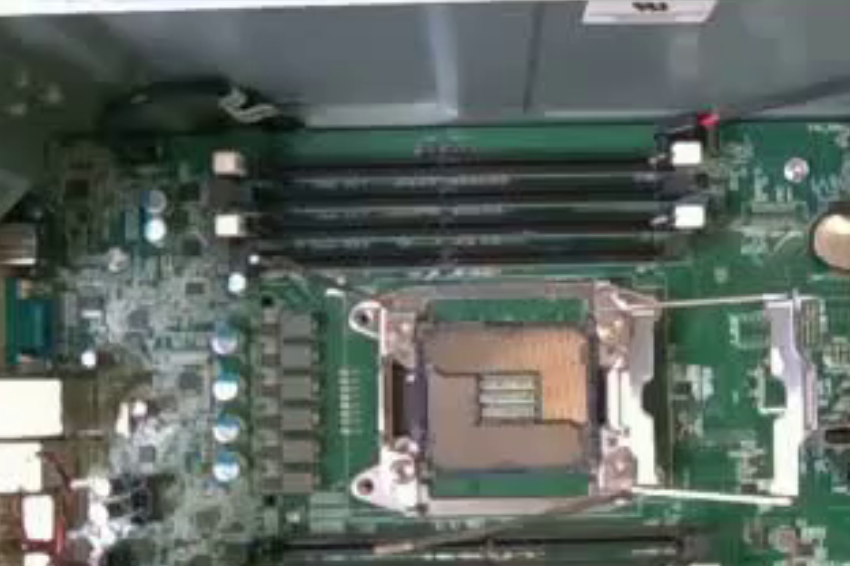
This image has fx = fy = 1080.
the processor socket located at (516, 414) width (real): 86 millimeters
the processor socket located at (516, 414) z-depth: 356 millimeters
